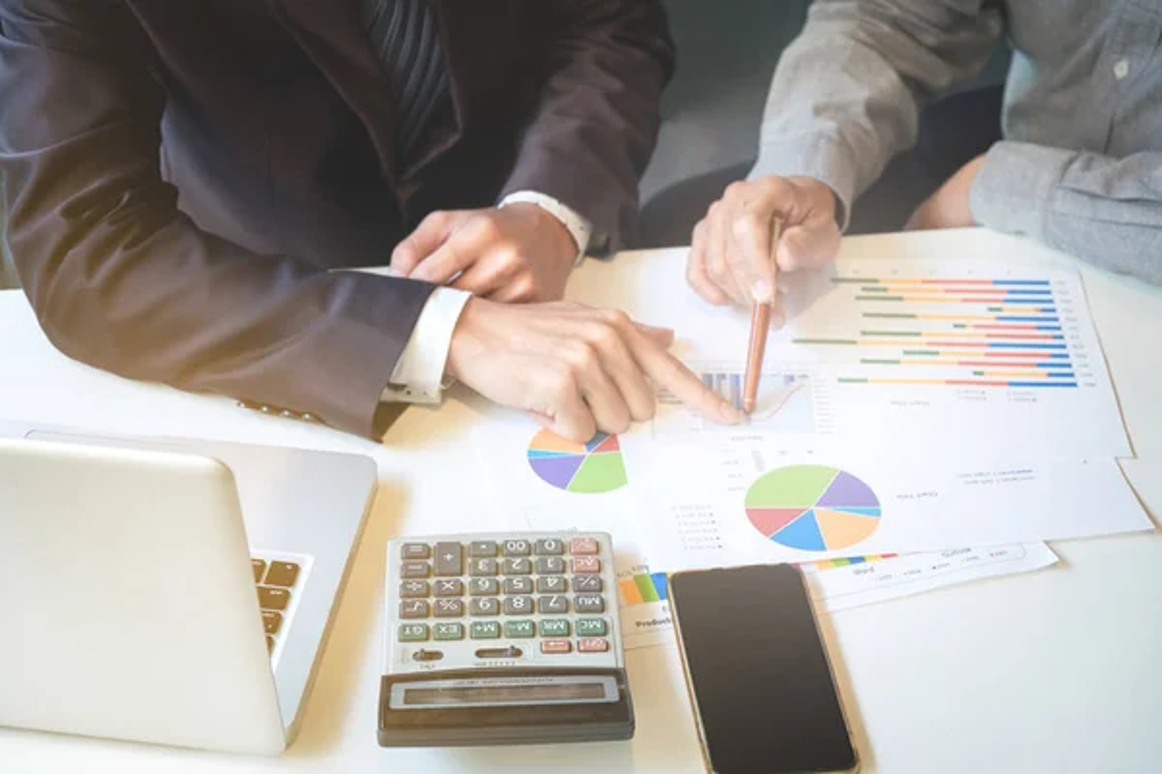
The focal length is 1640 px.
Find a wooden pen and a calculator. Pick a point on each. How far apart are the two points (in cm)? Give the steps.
Wooden pen: at (760, 335), depth ~ 95.1 cm
Calculator: at (502, 641), depth ~ 78.9 cm
Offset in the image plane ~ 20.9 cm
Depth offset = 95.1 - 78.9 = 16.2 cm
Total distance = sqrt(offset in the image plane**2 + depth offset**2) = sqrt(20.9**2 + 16.2**2) = 26.4 cm
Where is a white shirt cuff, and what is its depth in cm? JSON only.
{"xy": [427, 351], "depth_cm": 92.5}
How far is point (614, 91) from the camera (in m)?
1.13
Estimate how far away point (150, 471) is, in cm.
66.4
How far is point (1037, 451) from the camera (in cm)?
90.9
